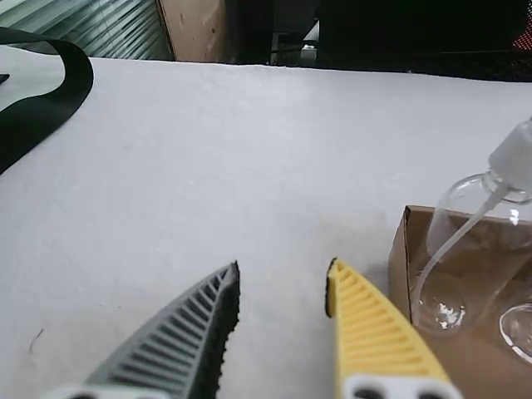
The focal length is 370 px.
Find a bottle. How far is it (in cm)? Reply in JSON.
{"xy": [477, 247], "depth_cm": 17.3}
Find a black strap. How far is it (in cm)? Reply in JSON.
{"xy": [30, 120], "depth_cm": 37.7}
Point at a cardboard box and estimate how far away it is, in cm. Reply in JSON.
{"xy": [480, 365], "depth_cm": 21.7}
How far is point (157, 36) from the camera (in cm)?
97.3
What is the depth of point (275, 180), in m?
0.333
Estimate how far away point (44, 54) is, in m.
0.516
